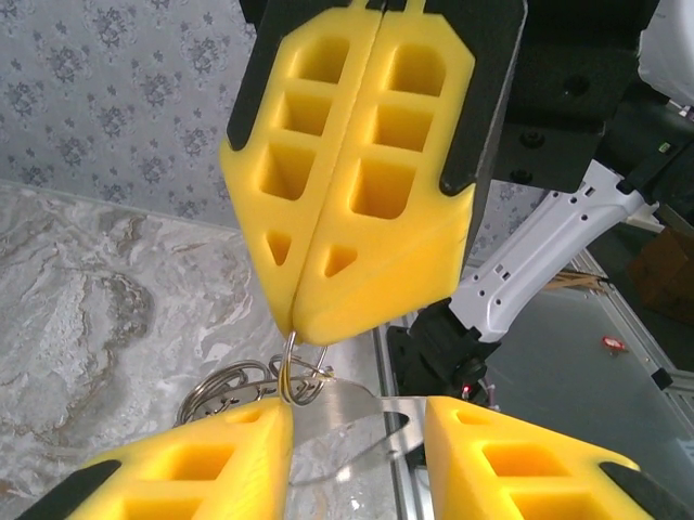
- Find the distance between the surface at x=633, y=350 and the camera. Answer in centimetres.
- 77.7 centimetres
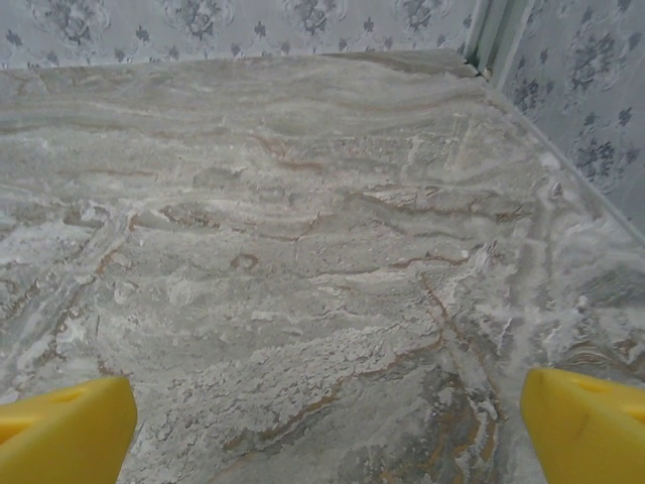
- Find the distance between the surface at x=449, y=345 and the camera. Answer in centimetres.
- 18.5 centimetres
